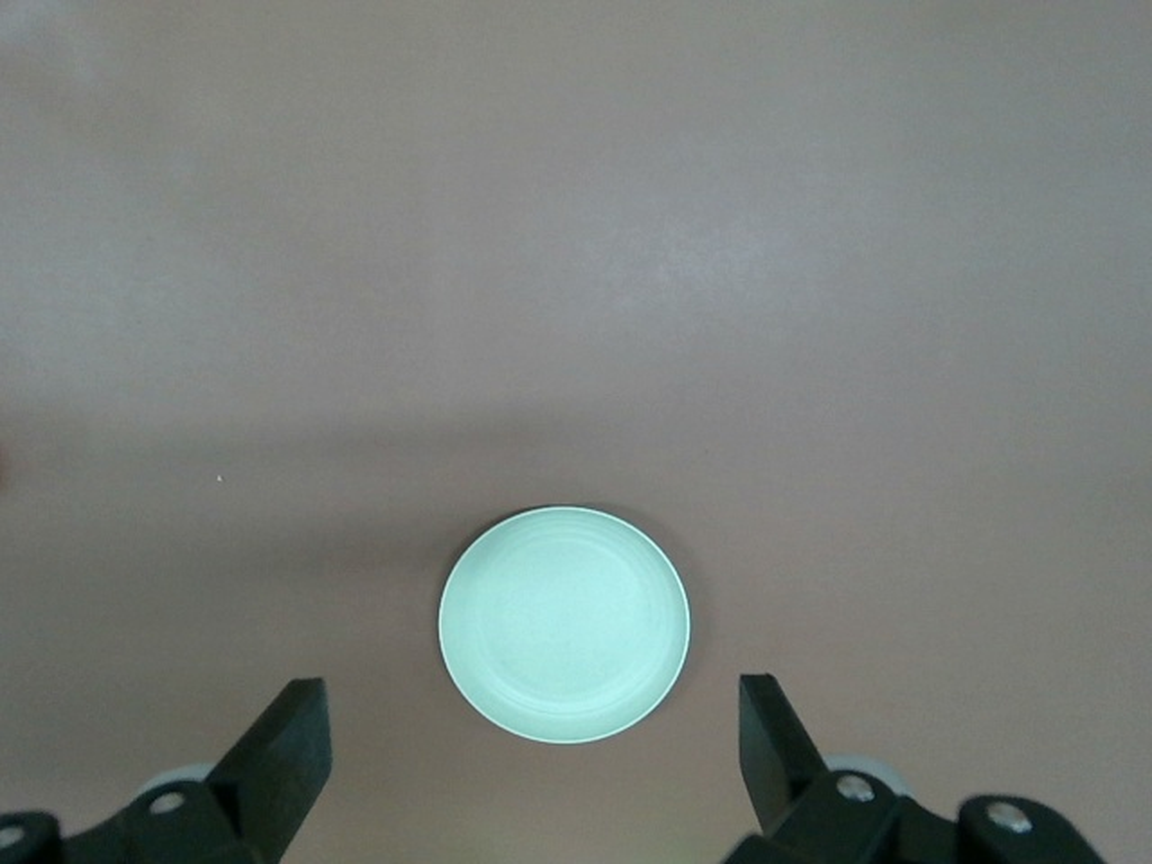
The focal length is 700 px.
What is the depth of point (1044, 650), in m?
0.644
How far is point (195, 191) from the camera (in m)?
0.585
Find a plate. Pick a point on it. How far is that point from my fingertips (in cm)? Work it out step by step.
Where the fingertips would meet: pixel (534, 688), depth ≈ 16.4 cm
Plate: pixel (562, 603), depth ≈ 63.5 cm
Ahead = object depth - fingertip depth = 63.5 - 16.4 = 47.1 cm
Right of the fingertips ≈ -0.6 cm
Down from the fingertips ≈ 9.4 cm
Straight-line distance = sqrt(ahead^2 + right^2 + down^2) = sqrt(47.1^2 + (-0.6)^2 + 9.4^2) = 48.0 cm
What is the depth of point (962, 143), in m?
0.572
